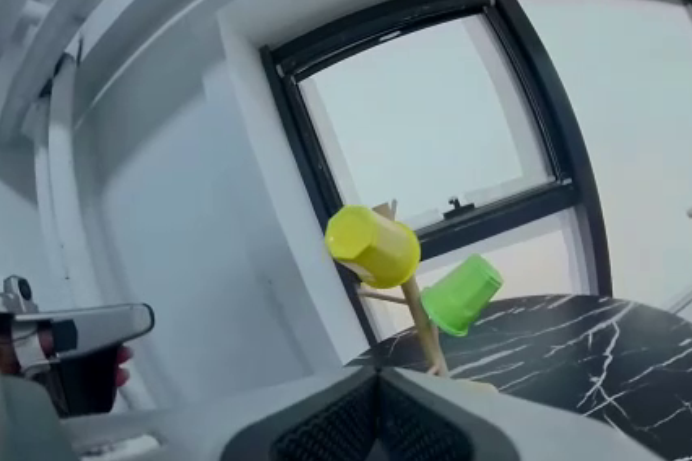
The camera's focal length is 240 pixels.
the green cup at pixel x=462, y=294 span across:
2.3 in
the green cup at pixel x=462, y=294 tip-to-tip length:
3.5 in
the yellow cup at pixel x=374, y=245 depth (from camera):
7.3 in
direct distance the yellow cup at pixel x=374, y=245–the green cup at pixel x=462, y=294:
4.9 in
